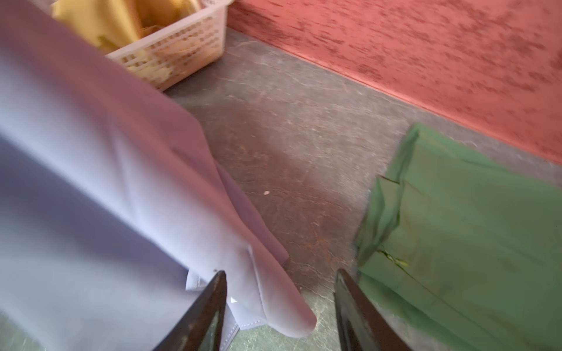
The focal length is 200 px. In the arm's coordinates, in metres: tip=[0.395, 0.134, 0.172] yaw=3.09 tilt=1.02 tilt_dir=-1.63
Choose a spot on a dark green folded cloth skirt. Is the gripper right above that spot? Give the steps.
Dark green folded cloth skirt: at (471, 227)
Spot straight below the gripper: (276, 295)
Error right in the image: about 0.234 m
Error up in the image: about 0.067 m
Image right, in the arm's axes = (cos(yaw), sin(yaw)) = (cos(3.09), sin(3.09)) = (-0.999, 0.052)
Image up, in the arm's axes = (-sin(yaw), cos(yaw)) = (-0.052, -0.999)
Move = error right * image right + error up * image up = 0.234 * (-0.999, 0.052) + 0.067 * (-0.052, -0.999) = (-0.237, -0.055) m
New position = tip + move = (0.395, 0.134) + (-0.237, -0.055) = (0.158, 0.079) m
Length of the move = sqrt((-0.237)^2 + (-0.055)^2) = 0.243 m
Lined up (within 0.02 m)? 0.243 >= 0.02, so no
